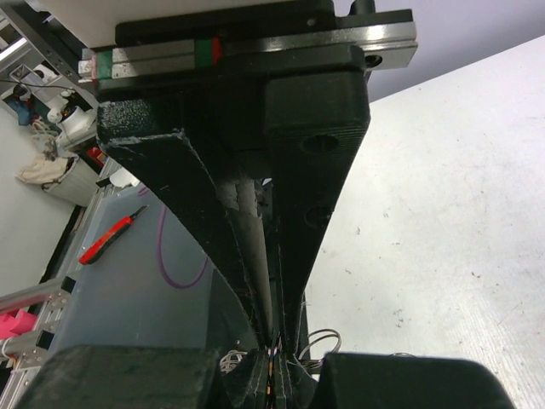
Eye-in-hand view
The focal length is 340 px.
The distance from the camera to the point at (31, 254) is 230.5 cm.
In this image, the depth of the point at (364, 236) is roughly 48.8 cm.
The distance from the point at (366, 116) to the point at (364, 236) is 44.1 cm.
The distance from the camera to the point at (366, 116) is 6.8 cm.
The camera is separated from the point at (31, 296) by 73.8 cm.
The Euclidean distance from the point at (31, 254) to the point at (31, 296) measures 194.1 cm.
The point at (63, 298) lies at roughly 71.6 cm from the camera.
